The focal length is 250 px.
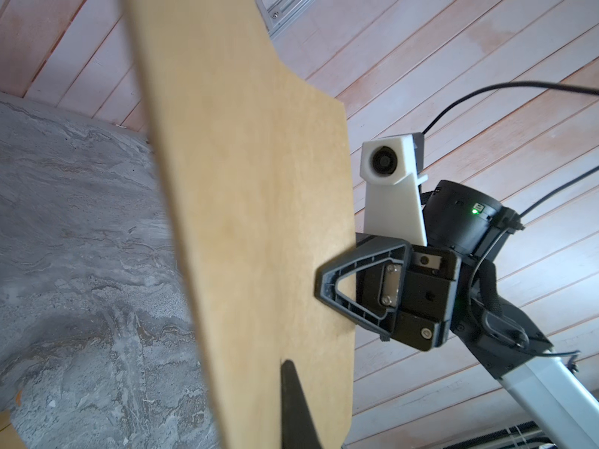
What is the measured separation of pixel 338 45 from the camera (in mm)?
580

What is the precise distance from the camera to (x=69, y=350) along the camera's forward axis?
0.254m

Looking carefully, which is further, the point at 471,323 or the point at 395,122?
the point at 395,122

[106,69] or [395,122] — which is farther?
[395,122]

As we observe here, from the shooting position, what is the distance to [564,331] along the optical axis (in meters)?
0.576

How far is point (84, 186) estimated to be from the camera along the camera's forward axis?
37.3 centimetres

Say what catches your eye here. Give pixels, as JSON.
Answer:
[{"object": "file bag", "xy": [257, 194]}]

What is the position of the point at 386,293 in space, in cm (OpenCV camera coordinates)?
(6.0, 4.6, 18.3)

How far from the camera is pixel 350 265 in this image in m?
0.164

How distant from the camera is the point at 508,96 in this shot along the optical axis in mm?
551

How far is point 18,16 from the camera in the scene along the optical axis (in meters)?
0.302

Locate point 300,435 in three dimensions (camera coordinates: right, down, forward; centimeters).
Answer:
(0.0, 4.9, 6.1)

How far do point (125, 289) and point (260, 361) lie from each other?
14.89 inches

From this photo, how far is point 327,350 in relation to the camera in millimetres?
154

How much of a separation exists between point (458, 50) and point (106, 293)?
2.488ft

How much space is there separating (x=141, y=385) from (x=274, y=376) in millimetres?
335

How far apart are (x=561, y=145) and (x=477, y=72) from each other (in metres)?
0.212

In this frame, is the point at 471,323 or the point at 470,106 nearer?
the point at 471,323
